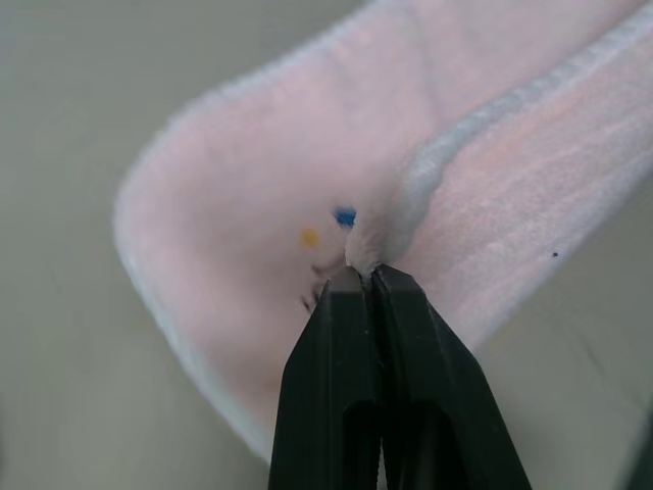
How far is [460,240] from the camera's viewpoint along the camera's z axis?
0.369 feet

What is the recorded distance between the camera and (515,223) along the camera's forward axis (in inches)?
4.72

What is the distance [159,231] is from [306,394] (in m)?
0.120

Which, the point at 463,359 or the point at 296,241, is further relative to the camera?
the point at 296,241

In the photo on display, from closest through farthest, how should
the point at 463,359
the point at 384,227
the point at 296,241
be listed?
the point at 463,359 → the point at 384,227 → the point at 296,241

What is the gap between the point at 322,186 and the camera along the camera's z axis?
6.75 inches

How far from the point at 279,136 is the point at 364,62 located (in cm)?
6.5

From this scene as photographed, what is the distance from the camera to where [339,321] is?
0.071 metres

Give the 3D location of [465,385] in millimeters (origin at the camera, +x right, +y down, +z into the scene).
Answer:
(21, 21, 62)

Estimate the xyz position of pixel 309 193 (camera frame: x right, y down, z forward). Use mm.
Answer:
(-7, -23, 171)

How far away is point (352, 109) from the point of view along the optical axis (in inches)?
7.53

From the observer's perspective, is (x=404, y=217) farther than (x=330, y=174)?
No

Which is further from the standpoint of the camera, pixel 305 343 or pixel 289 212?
pixel 289 212

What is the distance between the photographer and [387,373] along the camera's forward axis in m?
0.067

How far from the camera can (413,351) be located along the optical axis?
0.211 ft

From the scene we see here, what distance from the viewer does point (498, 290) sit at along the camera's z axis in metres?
0.124

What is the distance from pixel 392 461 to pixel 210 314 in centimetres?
9.1

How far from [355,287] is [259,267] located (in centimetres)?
8.1

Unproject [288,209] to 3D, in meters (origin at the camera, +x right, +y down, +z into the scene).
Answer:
(-0.016, -0.015, 0.168)

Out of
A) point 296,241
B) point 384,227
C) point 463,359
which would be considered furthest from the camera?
point 296,241

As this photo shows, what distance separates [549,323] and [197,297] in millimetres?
122

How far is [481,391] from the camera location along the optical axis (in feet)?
0.203

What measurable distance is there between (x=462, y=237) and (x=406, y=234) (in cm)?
2.1
